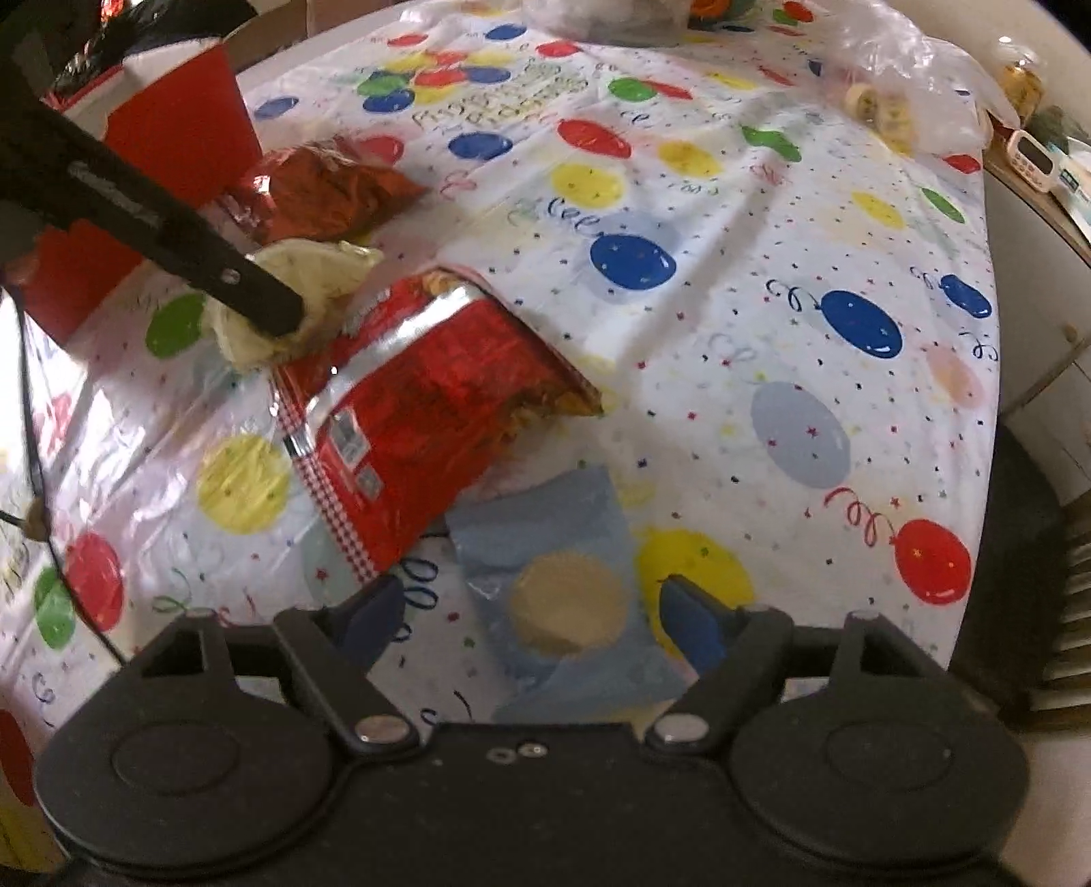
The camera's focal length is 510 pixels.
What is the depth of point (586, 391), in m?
0.171
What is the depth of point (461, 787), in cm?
4.8
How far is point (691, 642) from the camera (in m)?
0.109
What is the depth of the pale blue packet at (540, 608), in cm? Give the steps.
True size ≈ 5.1 cm
Edges: (485, 625), (636, 580)
Size in the image = √((636 − 485)² + (625 − 580)²) = 158 px
Distance from the camera = focal length × true size / size in the image = 510 × 5.1 / 158 = 16.5 cm
